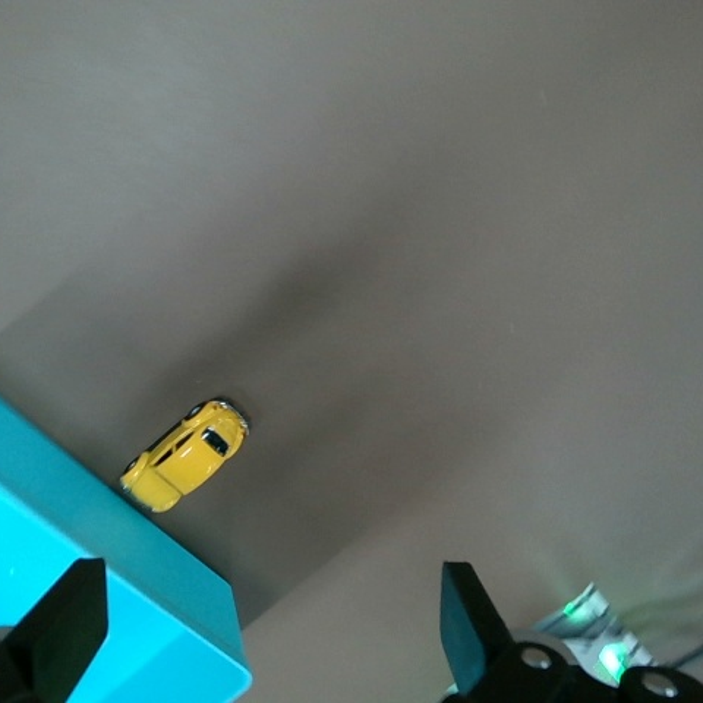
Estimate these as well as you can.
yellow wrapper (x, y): Not found
width (the car at 185,456) (centimetres): 4.7
